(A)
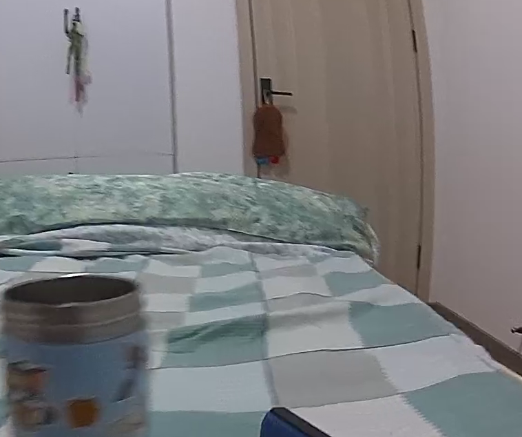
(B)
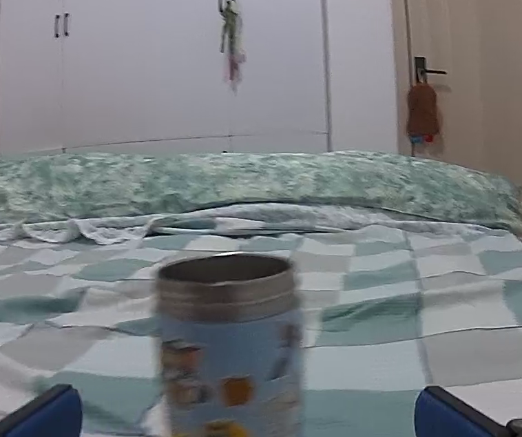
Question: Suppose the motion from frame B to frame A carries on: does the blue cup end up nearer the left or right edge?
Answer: Left

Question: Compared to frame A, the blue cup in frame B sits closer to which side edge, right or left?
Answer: Right

